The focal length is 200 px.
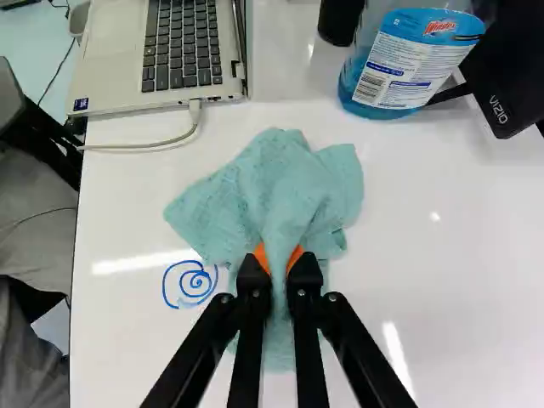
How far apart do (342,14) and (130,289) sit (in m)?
0.410

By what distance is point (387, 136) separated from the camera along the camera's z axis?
256 mm

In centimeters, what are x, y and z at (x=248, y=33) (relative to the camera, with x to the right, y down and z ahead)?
(-2.9, -16.7, 18.7)

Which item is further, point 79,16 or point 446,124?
point 79,16

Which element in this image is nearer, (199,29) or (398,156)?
(398,156)

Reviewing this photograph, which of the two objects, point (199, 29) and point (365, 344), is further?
point (199, 29)

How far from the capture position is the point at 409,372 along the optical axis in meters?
0.184

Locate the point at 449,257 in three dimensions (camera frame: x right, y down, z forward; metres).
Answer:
(0.181, 0.049, 0.215)

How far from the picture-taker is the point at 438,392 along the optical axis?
18.0 cm

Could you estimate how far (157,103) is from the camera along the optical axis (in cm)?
24.4

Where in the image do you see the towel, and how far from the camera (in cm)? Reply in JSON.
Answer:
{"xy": [272, 183], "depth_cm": 18.5}

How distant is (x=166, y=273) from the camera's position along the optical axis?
201 millimetres

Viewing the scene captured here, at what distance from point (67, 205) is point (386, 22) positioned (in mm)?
579

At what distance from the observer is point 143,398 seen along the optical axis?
0.558ft

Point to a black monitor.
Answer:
(510, 71)

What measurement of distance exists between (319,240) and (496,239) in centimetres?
20.6

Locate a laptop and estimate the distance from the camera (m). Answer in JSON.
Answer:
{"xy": [183, 51], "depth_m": 0.265}

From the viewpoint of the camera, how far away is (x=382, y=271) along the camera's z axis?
0.209 metres

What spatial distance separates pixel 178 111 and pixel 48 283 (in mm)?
405

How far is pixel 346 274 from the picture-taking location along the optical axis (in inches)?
8.15

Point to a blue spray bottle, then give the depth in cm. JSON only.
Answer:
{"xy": [404, 63], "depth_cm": 18.9}
